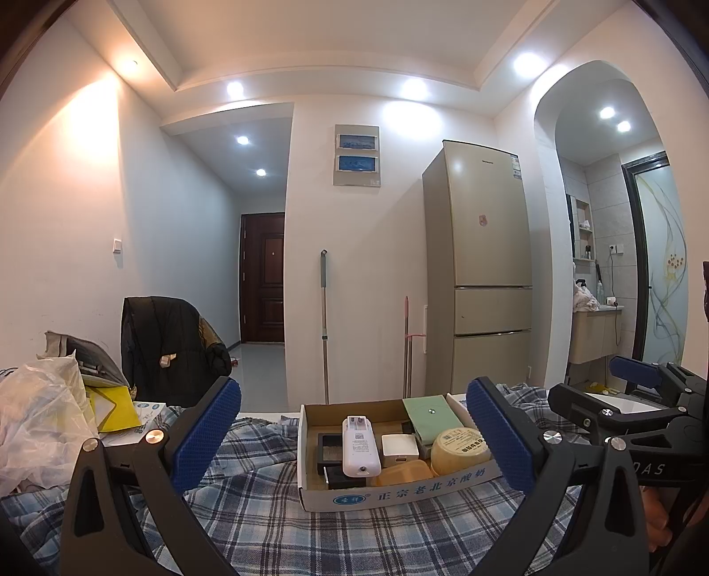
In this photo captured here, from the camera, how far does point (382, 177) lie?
5.686 feet

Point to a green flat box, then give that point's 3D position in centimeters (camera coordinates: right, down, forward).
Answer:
(432, 417), at (10.9, 16.5, 34.5)

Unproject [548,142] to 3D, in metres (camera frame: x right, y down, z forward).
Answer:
(1.424, -1.155, 1.368)

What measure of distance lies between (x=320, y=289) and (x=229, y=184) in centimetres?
290.0

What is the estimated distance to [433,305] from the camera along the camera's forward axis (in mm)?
1632

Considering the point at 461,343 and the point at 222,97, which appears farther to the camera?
the point at 222,97

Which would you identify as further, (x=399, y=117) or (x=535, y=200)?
(x=399, y=117)

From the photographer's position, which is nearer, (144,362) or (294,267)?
(144,362)

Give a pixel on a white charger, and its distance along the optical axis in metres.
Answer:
(359, 445), 0.278 metres

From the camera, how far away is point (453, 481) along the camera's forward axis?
0.745 feet

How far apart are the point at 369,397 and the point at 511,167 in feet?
5.659

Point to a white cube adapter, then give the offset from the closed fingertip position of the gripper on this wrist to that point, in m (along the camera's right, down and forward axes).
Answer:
(399, 450), offset (0.056, 0.152, 0.167)

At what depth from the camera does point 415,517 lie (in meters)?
0.201

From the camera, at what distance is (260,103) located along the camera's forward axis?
1643 mm

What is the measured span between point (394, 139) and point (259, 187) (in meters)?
2.679

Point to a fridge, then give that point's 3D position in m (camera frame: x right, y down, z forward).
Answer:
[483,266], at (0.670, -0.170, 1.296)

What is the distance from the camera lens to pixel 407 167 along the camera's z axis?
1743 mm

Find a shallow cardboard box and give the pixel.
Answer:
[390, 494]

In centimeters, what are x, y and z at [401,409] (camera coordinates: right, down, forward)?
(7.4, 17.4, 40.2)

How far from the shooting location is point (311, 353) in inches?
67.90

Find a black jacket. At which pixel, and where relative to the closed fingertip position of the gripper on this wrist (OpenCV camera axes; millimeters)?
[168, 346], offset (-966, 209, 1029)

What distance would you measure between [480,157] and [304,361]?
5.398ft

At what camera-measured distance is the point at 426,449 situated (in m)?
0.299
